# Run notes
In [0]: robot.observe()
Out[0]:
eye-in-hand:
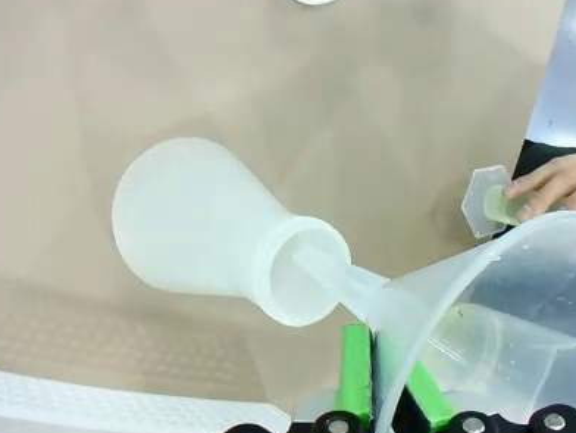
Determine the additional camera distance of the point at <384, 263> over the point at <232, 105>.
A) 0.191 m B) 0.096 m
B)
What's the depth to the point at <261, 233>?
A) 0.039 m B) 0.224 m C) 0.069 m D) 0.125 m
B)
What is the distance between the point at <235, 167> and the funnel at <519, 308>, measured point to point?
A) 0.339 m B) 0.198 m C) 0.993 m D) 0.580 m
B)
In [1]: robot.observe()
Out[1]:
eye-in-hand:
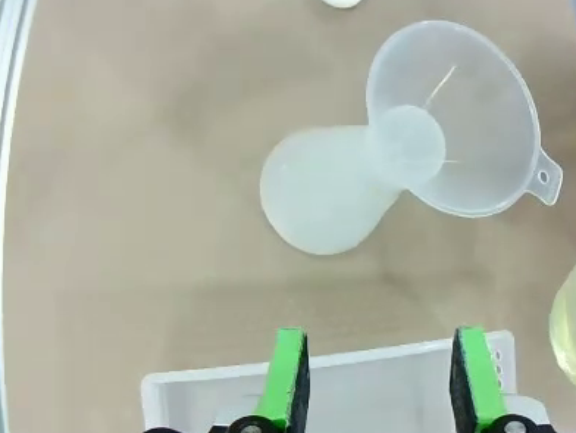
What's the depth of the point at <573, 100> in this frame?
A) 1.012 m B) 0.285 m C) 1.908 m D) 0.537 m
D)
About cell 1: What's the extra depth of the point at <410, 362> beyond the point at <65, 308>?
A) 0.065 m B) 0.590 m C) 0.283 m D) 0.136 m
A)
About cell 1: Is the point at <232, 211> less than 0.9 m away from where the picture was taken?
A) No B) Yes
B)
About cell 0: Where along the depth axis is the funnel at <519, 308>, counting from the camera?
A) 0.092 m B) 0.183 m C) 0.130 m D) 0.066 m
B)
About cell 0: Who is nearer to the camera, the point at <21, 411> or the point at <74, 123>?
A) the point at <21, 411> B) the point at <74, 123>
A)
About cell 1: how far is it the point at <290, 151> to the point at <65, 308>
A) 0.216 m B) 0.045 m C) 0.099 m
A)
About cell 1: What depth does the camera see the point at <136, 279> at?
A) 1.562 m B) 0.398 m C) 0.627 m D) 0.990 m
B)
